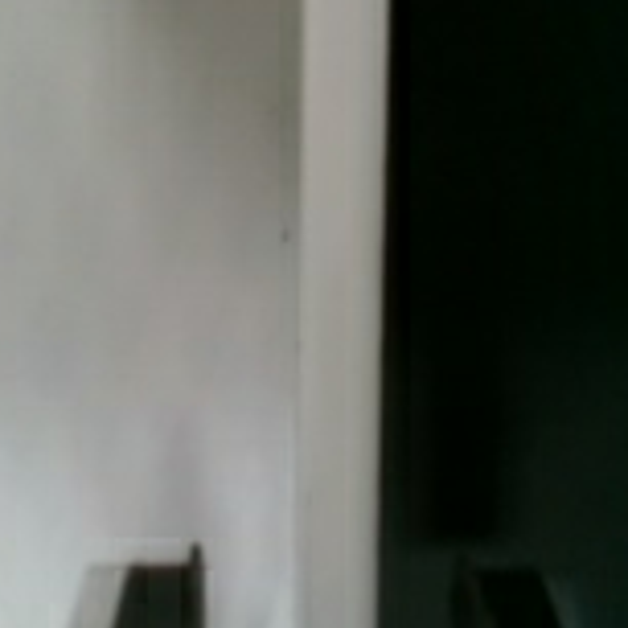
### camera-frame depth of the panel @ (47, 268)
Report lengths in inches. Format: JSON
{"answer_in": 3.1}

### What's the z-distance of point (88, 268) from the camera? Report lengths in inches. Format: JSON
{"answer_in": 3.0}

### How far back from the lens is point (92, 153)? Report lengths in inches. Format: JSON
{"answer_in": 3.1}

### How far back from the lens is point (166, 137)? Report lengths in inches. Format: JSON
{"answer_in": 3.1}

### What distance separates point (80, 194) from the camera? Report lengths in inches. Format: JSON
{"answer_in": 3.1}

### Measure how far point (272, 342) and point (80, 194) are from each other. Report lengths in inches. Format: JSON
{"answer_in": 1.1}

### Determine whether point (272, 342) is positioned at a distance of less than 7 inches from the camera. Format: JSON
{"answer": true}

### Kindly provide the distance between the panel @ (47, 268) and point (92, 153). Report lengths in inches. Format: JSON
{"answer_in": 0.4}

